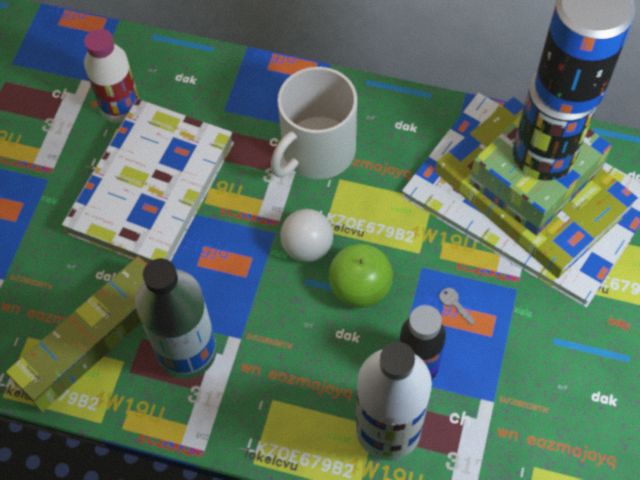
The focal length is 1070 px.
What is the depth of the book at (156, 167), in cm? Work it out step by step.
Real size ≈ 18.0 cm
Endpoints: (112, 250), (184, 115)
Apparent size = √((184 - 112)² + (250 - 115)²) = 153 px
Distance from the camera = focal length · real size / apparent size = 1070 · 18.0 / 153 = 125.9 cm
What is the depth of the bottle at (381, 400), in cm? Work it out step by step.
Real size ≈ 6.2 cm
Endpoints: (357, 399), (427, 402)
Apparent size = √((427 - 357)² + (402 - 399)²) = 70 px
Distance from the camera = focal length · real size / apparent size = 1070 · 6.2 / 70 = 94.8 cm
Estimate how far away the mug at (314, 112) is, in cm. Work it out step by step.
Real size ≈ 12.5 cm
Endpoints: (312, 178), (316, 67)
Apparent size = √((316 - 312)² + (178 - 67)²) = 111 px
Distance from the camera = focal length · real size / apparent size = 1070 · 12.5 / 111 = 120.5 cm
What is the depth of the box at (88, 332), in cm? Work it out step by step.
Real size ≈ 5.4 cm
Endpoints: (72, 314), (106, 353)
Apparent size = √((106 - 72)² + (353 - 314)²) = 52 px
Distance from the camera = focal length · real size / apparent size = 1070 · 5.4 / 52 = 111.1 cm
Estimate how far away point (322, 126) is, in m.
1.242
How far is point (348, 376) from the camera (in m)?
1.106
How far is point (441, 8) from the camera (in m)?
1.565
